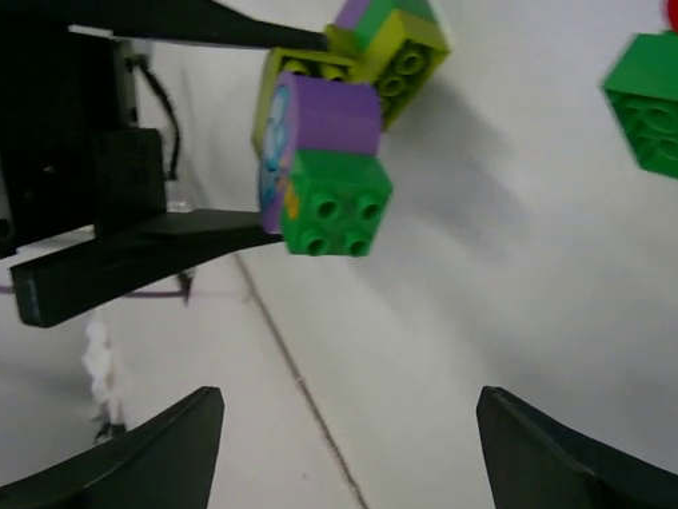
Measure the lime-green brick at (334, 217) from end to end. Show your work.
Actual span ≈ 3.5 cm
Edges: (331, 254), (342, 152)
Apparent span = √((342 − 331)² + (254 − 152)²) = 103 px
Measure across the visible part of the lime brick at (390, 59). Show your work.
Actual span ≈ 3.5 cm
Edges: (371, 44), (422, 85)
Apparent span = √((422 − 371)² + (85 − 44)²) = 65 px
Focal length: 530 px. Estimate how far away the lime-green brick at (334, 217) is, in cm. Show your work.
Distance = focal length × actual span / apparent span = 530 × 3.5 / 103 = 18.0 cm
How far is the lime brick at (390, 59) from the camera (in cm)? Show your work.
Distance = focal length × actual span / apparent span = 530 × 3.5 / 65 = 28.5 cm
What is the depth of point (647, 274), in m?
0.194
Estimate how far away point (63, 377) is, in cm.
122.1
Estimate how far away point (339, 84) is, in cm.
18.3
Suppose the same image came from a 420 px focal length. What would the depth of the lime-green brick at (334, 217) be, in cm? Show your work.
Distance = focal length × actual span / apparent span = 420 × 3.5 / 103 = 14.3 cm
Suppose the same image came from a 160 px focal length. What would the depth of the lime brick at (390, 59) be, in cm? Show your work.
Distance = focal length × actual span / apparent span = 160 × 3.5 / 65 = 8.6 cm
